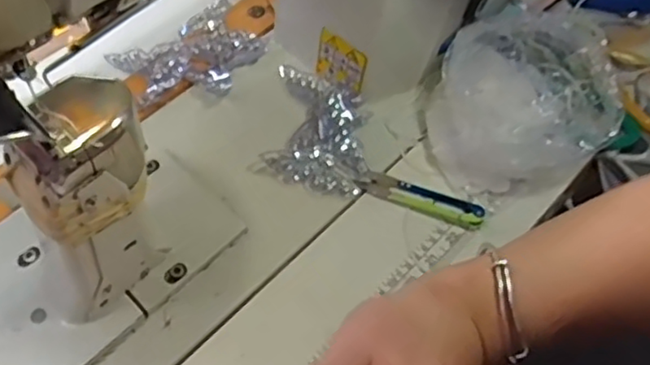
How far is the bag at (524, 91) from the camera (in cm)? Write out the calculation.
Opposite edges: (424, 111), (625, 111)
Actual span ≈ 15.9 cm
Span in pixels = 625 - 424 = 201 px
Focal length ≈ 650 px
Distance = focal length × actual span / span in pixels = 650 × 15.9 / 201 = 51.4 cm
